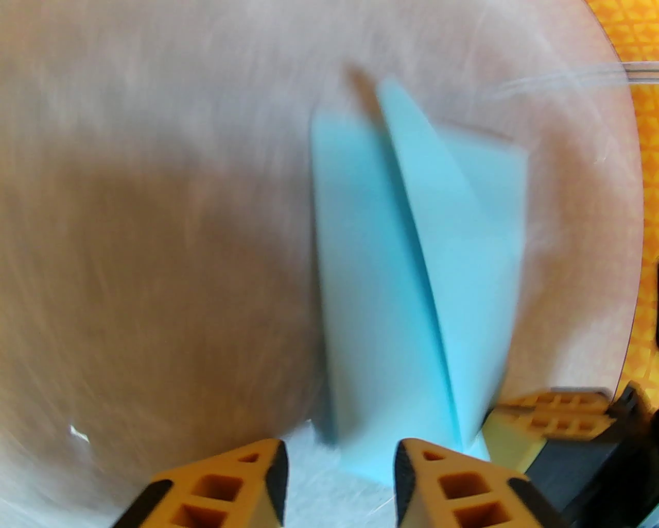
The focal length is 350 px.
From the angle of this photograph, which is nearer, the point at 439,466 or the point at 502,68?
the point at 439,466

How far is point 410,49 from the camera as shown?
0.10 m

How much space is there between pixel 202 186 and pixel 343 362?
0.06m

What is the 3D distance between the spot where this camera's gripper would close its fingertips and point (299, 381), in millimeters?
17

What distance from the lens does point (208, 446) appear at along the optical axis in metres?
0.08

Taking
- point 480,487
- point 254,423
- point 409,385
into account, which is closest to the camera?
point 480,487

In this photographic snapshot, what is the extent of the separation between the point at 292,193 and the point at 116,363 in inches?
2.43

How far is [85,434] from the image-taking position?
6.5 centimetres

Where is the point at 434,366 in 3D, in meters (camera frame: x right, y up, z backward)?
(0.039, -0.034, -0.123)

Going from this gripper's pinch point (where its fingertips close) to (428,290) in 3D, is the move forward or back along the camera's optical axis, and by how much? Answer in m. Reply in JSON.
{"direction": "forward", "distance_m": 0.023}

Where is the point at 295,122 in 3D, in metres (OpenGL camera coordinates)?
(-0.009, 0.040, -0.083)

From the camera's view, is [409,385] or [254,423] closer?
[254,423]

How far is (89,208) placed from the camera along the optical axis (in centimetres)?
6.2

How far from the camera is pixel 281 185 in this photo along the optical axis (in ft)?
0.28

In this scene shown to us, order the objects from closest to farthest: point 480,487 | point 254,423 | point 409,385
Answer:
point 480,487 < point 254,423 < point 409,385

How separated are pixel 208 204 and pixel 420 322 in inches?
3.08

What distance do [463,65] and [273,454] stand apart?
150 millimetres

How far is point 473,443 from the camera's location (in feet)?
0.49

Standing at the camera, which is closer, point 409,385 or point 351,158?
point 351,158

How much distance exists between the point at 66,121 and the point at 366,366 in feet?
0.36

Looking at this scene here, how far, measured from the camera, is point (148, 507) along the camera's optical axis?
4.9 centimetres

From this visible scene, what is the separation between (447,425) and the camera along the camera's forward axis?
0.14 meters

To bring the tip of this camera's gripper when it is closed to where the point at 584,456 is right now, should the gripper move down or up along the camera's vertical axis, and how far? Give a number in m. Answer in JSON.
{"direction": "down", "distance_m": 0.028}

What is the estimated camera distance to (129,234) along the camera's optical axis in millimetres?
68

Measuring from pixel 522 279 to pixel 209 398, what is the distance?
0.476 ft

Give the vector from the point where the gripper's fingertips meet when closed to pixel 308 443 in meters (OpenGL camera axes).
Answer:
(-0.002, -0.007, -0.008)

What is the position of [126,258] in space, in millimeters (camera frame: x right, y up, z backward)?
(-46, 4, -68)
